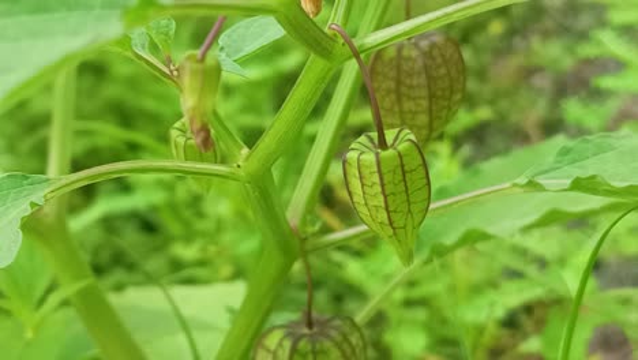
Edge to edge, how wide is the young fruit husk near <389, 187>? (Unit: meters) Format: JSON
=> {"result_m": 0.014}
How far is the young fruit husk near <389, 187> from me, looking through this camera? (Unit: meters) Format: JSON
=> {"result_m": 0.269}
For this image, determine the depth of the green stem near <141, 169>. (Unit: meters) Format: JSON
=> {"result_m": 0.273}
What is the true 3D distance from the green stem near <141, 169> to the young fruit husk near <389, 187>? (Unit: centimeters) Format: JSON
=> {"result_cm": 4.5}
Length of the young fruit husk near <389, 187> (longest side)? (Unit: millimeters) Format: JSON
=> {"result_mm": 24}
